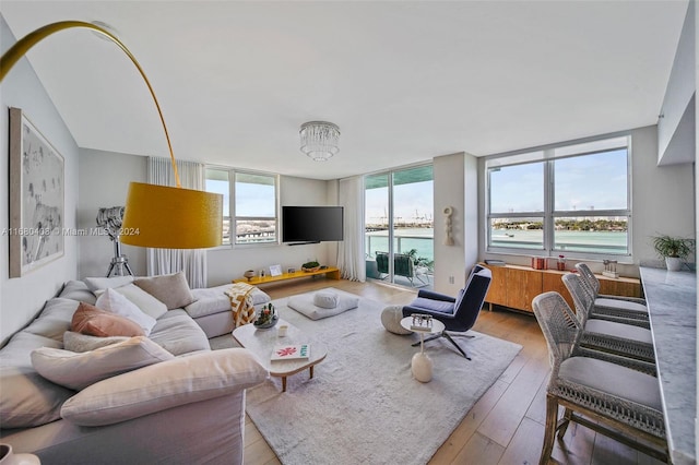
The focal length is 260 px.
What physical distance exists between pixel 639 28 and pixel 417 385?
2752 mm

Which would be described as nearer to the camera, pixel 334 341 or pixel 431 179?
pixel 334 341

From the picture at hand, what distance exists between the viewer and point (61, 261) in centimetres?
263

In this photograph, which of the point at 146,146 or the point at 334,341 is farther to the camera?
the point at 146,146

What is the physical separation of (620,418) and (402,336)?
76.7 inches

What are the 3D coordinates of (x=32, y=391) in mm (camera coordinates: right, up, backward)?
(-1313, -658, -1069)

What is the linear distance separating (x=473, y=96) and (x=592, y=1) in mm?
945

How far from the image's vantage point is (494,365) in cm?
243

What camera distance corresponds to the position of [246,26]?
1450mm

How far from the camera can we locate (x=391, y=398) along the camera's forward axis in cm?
197

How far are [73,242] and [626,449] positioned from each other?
18.3ft

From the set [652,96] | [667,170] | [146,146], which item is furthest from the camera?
[146,146]

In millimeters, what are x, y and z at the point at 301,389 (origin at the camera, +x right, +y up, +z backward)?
(-386, -1274, -2100)

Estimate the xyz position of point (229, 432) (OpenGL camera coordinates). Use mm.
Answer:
(-602, -1008, -1300)

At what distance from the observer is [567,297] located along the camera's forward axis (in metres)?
3.30

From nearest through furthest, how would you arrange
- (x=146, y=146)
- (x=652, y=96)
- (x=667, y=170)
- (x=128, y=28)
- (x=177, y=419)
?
(x=177, y=419)
(x=128, y=28)
(x=652, y=96)
(x=667, y=170)
(x=146, y=146)

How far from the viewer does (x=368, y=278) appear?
5969mm

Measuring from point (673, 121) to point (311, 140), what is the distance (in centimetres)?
292

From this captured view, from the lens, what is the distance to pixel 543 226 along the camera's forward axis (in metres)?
3.80

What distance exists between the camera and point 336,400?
1.97 meters

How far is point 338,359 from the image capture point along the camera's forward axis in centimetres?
254

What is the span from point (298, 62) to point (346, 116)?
93 centimetres

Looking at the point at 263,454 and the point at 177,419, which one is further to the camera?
the point at 263,454
